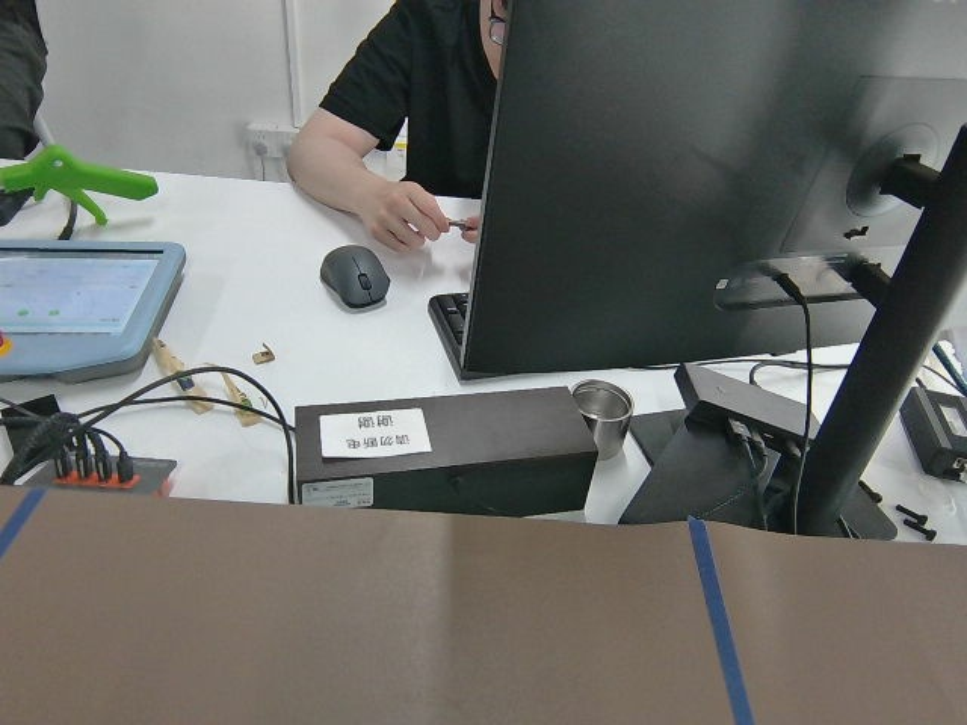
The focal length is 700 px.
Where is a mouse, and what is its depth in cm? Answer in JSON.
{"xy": [351, 271], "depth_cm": 78.8}
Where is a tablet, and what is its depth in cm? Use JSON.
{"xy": [85, 305], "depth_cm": 68.8}
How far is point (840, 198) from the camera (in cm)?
45.6
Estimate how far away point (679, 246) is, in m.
0.449
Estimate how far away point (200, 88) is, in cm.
211.5
